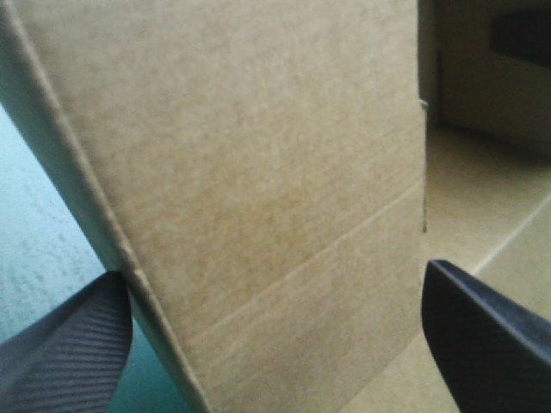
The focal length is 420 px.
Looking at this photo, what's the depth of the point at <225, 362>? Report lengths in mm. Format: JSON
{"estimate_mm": 122}
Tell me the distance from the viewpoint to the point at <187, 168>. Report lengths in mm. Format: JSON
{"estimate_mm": 94}
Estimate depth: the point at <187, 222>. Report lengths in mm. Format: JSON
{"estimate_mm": 98}
